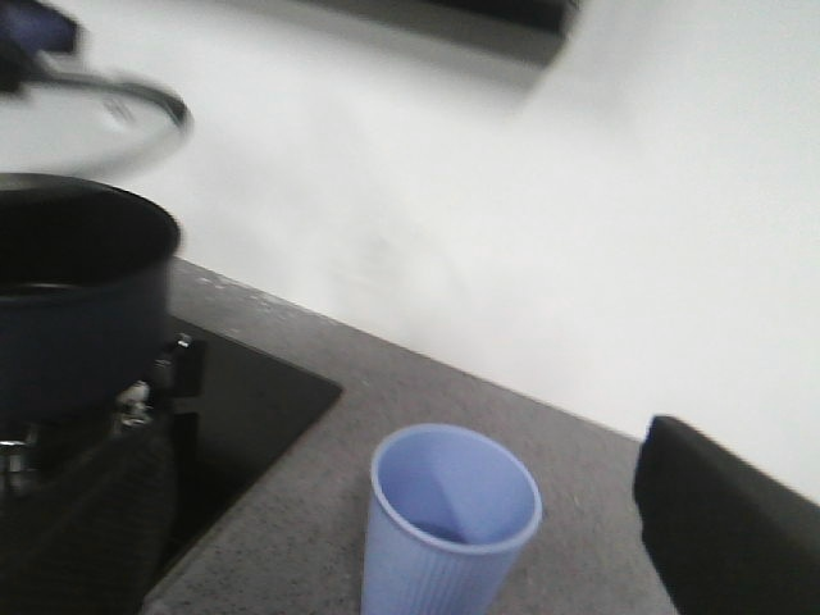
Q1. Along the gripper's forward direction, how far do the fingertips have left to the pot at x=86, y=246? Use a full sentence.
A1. The along-axis distance from the fingertips to the pot at x=86, y=246 works out to 0.281 metres.

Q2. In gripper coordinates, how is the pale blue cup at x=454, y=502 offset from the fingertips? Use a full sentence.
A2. In the tool frame, the pale blue cup at x=454, y=502 is offset from the fingertips by 0.021 metres to the right, 0.152 metres down and 0.178 metres forward.

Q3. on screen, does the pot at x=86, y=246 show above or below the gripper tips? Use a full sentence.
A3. In the picture, the pot at x=86, y=246 is above the gripper tips.

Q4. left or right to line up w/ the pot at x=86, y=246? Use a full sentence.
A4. Measured against the claw, the pot at x=86, y=246 lies left.

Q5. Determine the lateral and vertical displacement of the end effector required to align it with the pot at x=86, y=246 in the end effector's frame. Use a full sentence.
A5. The in-plane displacement from the gripper axis to the pot at x=86, y=246 amounts to 0.204 metres to the left and 0.041 metres down.

